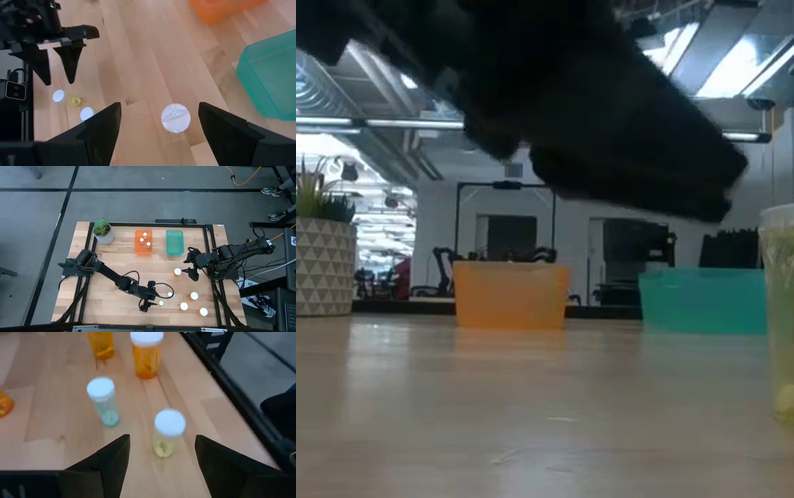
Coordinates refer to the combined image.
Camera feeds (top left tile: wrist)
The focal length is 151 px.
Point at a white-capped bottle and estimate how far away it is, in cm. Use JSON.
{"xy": [176, 117], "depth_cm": 23.4}
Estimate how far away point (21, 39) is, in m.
0.232
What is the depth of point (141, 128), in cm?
30.6
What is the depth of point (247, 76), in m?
0.260
